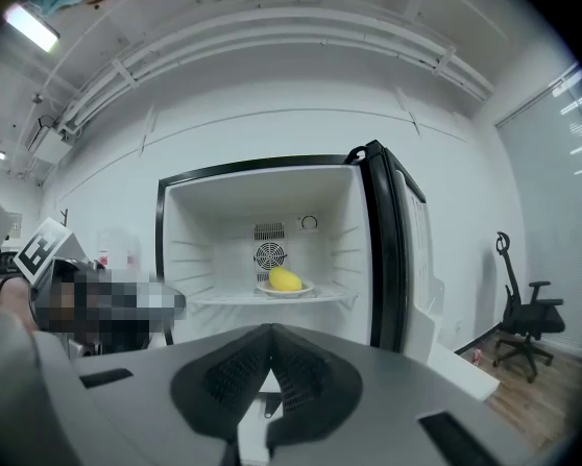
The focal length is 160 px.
* **distance from camera to the round fan grille @ column 271, row 255:** 17.1 inches
* **which farther the fridge door @ column 395, row 250 vs the spot at pixel column 325, row 221:** The spot at pixel column 325, row 221
* **measured depth of the spot at pixel column 379, row 117:** 40.5 inches
* **the spot at pixel column 184, row 235 observed depth:** 11.6 inches
* **the spot at pixel column 236, row 212 farther than the spot at pixel column 373, row 238 by:** 6.9 inches
* **range delta the spot at pixel column 389, row 139 minus the spot at pixel column 155, row 305:** 35.2 inches
* **distance from the round fan grille @ column 271, row 255 to the fridge door @ column 395, row 250:** 12.1 inches
